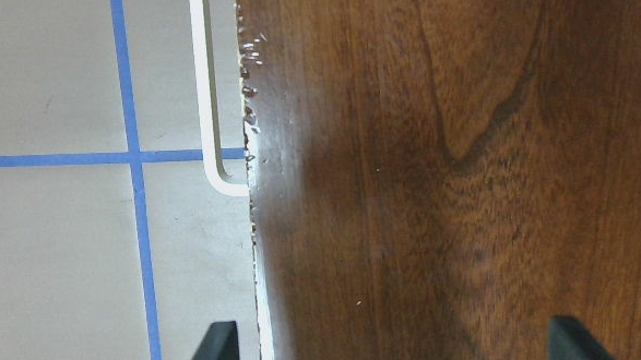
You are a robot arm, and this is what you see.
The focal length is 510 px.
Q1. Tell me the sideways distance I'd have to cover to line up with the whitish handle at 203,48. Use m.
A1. Left by 0.094 metres.

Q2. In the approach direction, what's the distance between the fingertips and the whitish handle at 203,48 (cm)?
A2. 13.0 centimetres.

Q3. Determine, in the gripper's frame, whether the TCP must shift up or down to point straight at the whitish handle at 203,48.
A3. Up.

